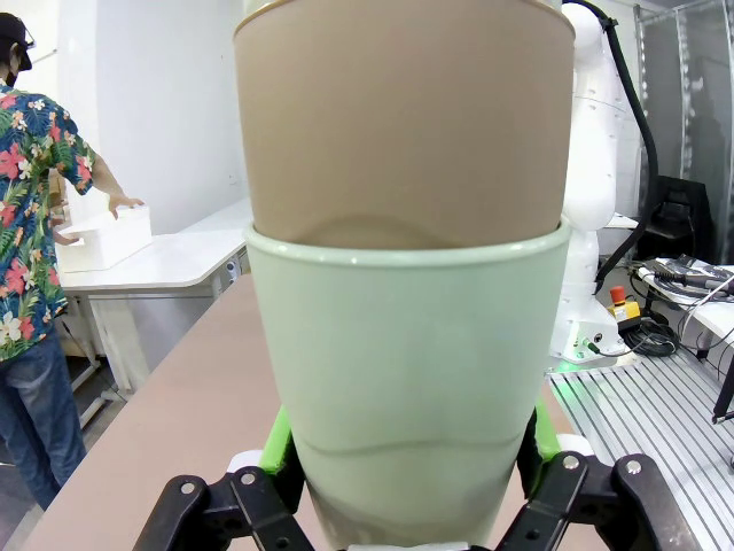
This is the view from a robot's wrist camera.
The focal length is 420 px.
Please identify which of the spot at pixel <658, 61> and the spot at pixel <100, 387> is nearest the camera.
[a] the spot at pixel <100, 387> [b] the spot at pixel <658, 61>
[a] the spot at pixel <100, 387>
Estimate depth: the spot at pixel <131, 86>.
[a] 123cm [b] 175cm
[b] 175cm
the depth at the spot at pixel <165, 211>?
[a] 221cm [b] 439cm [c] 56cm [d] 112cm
[a] 221cm
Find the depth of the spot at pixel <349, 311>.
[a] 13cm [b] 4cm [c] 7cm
[c] 7cm
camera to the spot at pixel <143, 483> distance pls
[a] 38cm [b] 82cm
[a] 38cm
